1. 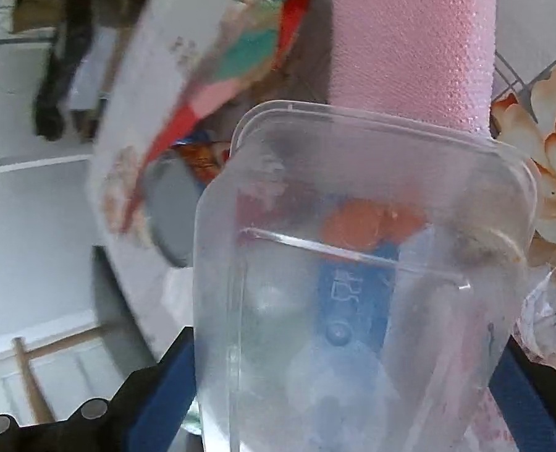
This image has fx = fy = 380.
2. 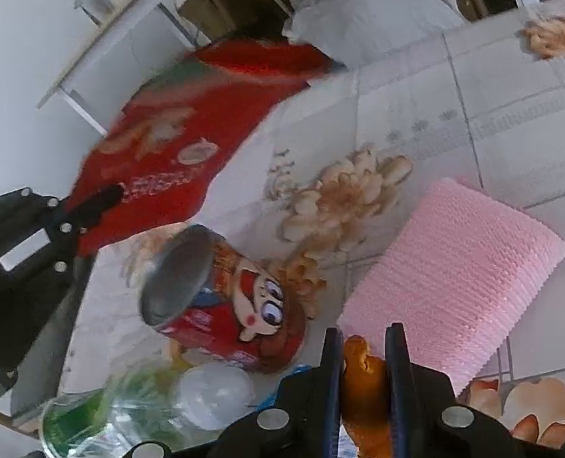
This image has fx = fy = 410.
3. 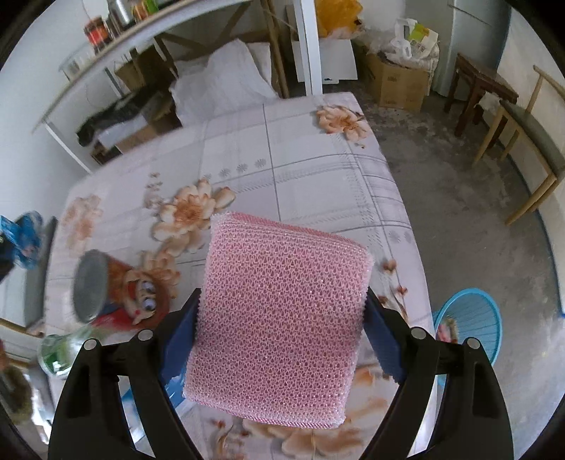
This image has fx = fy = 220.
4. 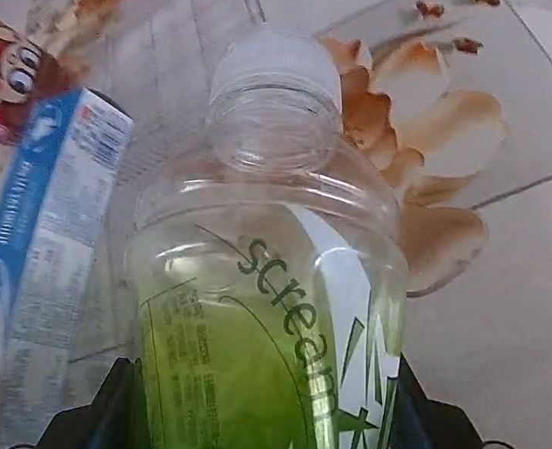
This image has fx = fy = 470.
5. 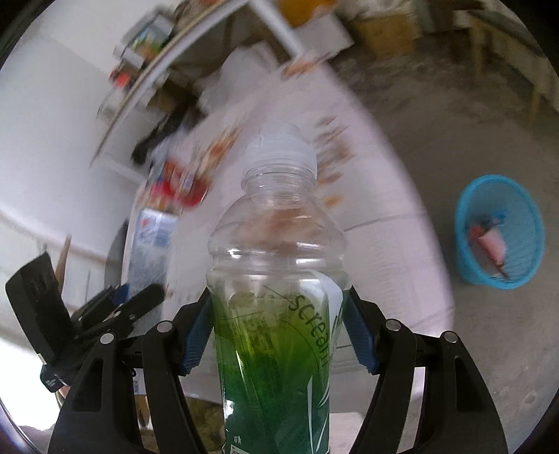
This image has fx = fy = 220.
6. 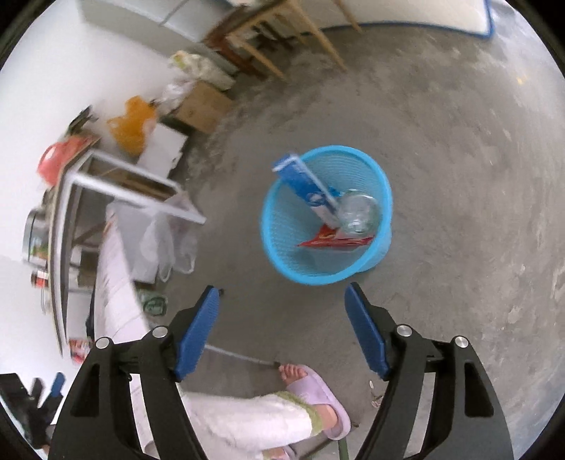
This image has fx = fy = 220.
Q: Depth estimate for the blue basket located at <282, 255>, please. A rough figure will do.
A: About 16 inches.
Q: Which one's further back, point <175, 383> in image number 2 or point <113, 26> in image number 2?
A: Point <113, 26> in image number 2.
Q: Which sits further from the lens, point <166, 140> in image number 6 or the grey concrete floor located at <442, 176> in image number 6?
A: Point <166, 140> in image number 6.
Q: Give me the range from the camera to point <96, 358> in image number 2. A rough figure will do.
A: About 17 inches.
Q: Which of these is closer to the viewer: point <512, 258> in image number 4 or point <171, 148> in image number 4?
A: Point <512, 258> in image number 4.
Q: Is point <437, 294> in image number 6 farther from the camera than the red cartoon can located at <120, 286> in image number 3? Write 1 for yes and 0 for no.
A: 1
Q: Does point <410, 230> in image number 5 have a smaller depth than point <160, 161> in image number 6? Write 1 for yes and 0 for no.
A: 1
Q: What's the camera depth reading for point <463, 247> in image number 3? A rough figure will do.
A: About 24 inches.
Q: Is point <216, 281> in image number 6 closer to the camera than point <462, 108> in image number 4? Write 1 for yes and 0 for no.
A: 0
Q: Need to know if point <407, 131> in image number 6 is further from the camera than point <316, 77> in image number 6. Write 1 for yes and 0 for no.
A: 0
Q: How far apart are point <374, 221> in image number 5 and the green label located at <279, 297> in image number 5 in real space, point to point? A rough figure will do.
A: About 5 inches.
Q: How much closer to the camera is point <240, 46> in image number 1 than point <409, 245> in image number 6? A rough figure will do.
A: 11 inches.
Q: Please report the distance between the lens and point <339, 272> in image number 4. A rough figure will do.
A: About 4 inches.
